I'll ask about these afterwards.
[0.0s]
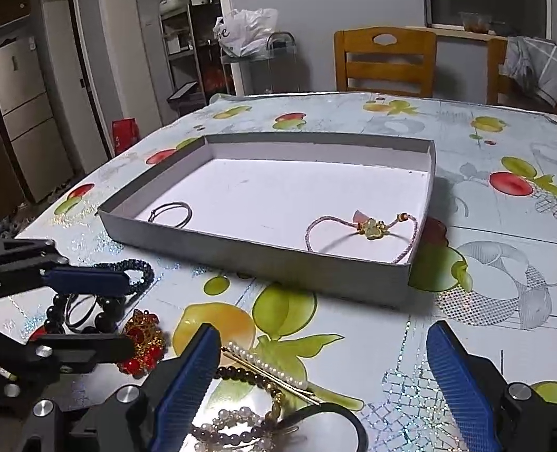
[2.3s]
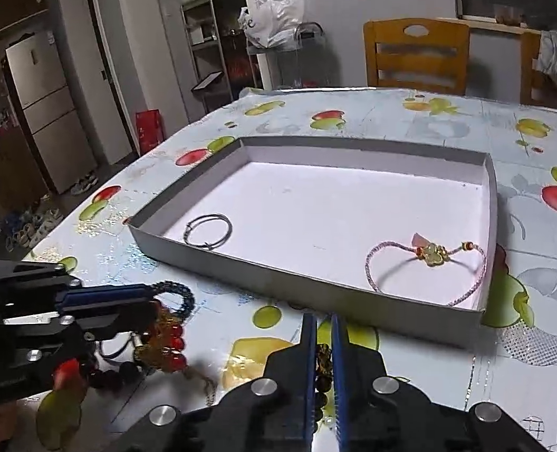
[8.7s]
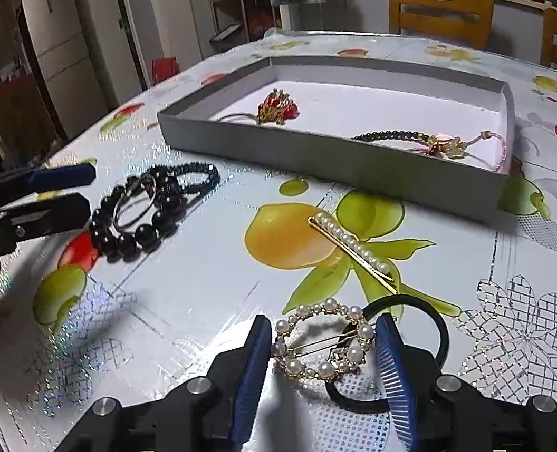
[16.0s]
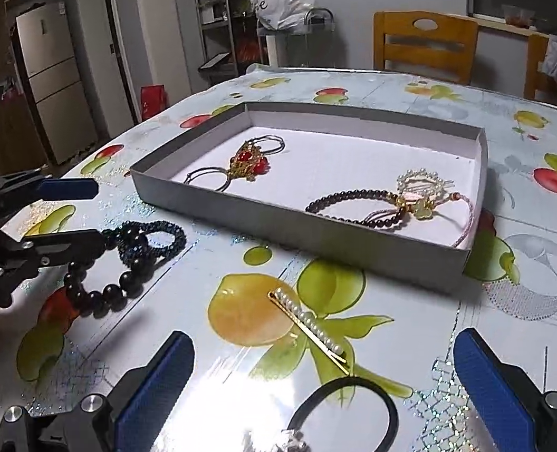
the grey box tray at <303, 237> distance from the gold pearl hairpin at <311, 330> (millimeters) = 62
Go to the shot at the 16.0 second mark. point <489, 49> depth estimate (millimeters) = 937
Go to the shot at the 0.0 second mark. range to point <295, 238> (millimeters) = 258
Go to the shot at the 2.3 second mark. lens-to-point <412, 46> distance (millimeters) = 1062
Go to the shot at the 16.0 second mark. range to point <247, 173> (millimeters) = 307
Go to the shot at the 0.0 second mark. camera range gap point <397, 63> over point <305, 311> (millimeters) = 870
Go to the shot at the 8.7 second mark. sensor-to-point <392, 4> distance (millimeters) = 1008
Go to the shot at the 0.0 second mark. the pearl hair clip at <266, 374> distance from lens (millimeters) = 161
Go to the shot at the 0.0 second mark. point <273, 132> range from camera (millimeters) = 378
